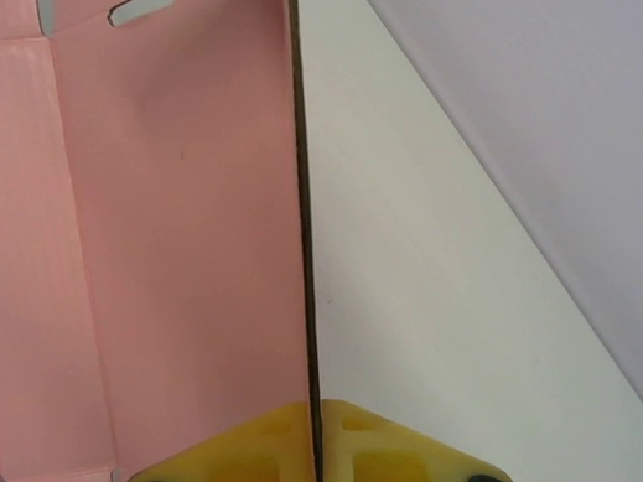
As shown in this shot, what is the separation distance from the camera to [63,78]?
0.128 meters

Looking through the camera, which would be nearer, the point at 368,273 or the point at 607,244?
the point at 368,273

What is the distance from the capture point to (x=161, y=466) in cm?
6.8

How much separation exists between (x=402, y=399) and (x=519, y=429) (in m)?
0.121

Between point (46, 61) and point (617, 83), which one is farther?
point (617, 83)

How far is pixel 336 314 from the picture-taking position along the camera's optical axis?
11.98 inches

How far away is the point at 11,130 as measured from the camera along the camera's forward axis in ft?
0.427

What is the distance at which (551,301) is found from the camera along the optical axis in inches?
18.42

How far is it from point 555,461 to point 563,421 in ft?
0.127

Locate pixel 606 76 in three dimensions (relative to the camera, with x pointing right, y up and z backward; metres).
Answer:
(0.243, 0.141, -0.416)

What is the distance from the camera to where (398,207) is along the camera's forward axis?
38.2 cm

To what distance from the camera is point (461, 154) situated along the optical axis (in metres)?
0.470

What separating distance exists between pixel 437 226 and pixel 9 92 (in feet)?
1.088

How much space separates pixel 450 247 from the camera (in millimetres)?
402

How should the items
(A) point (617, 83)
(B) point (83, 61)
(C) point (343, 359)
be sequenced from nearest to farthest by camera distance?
(B) point (83, 61) → (C) point (343, 359) → (A) point (617, 83)

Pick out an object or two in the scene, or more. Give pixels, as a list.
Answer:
- paper box [155, 249]

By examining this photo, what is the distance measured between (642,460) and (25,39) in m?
0.564

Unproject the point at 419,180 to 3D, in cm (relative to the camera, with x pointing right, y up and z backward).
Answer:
(8.3, 5.1, -41.2)
